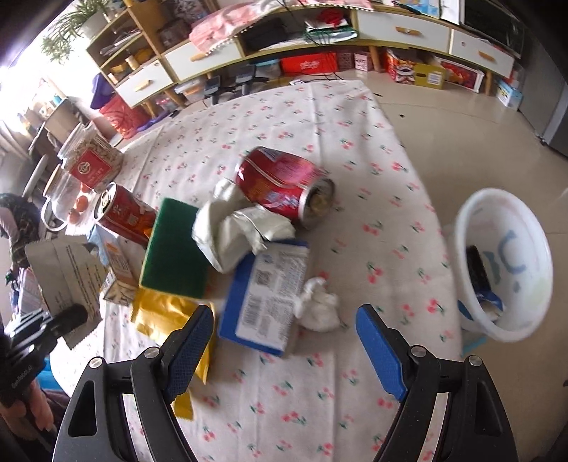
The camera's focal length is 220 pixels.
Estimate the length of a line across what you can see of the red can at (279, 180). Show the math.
Real size: about 9.1 cm
Edges: (241, 162), (331, 205)
Size in the image = sqrt((331 - 241)^2 + (205 - 162)^2) = 100 px
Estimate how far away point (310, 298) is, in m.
0.155
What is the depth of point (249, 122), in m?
0.279
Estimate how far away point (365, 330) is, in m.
0.098
